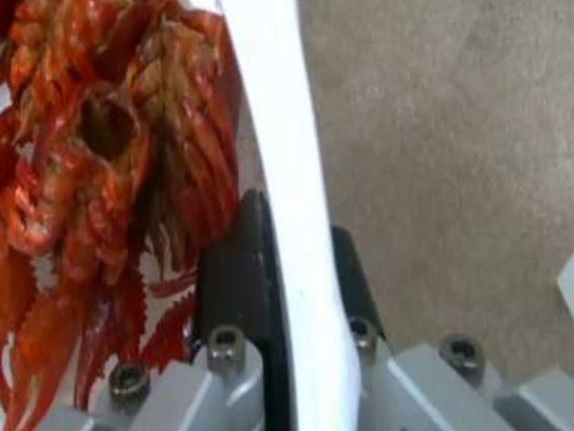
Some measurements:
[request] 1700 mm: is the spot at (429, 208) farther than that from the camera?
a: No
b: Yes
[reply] a
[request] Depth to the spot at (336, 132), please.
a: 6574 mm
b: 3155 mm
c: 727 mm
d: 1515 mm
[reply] c
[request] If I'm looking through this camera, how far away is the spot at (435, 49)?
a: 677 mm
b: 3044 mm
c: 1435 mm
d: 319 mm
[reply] a
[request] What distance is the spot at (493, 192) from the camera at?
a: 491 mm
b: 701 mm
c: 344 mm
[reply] b
